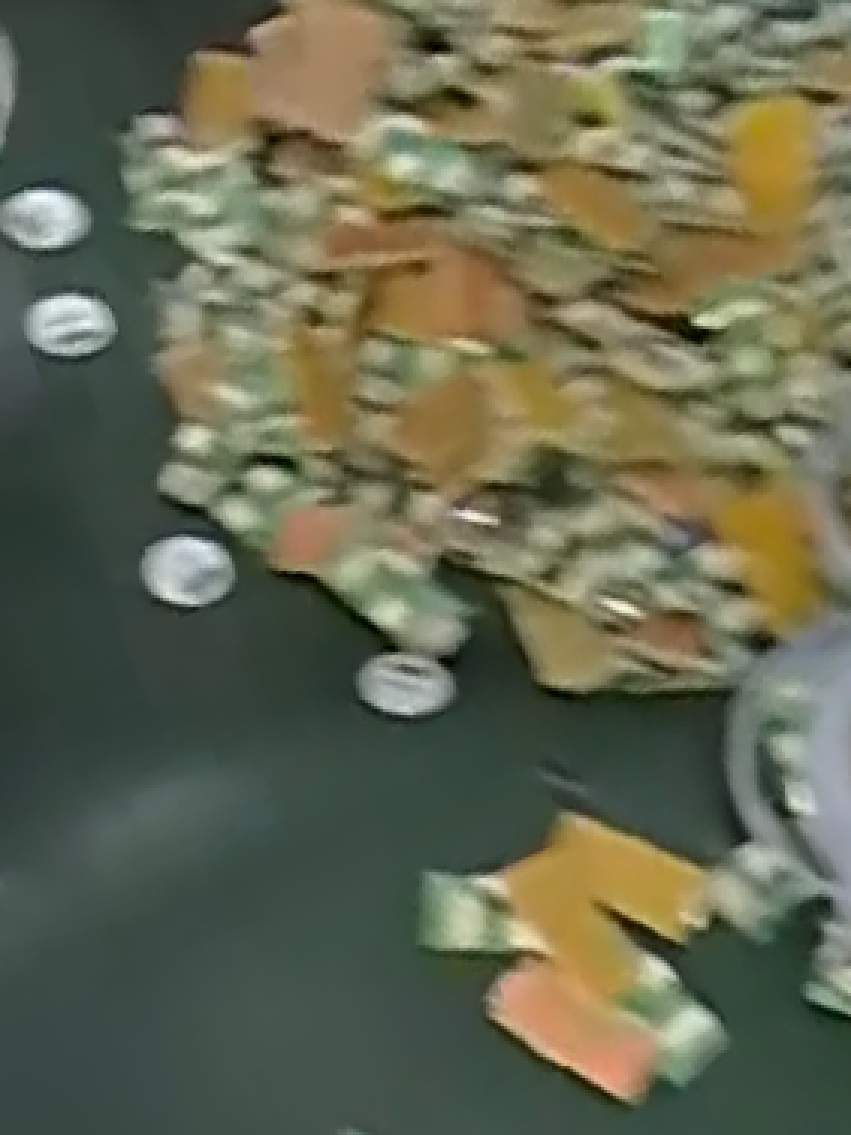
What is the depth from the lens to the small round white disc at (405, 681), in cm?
40.0
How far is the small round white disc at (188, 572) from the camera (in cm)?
41.8
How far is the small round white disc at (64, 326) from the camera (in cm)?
44.5
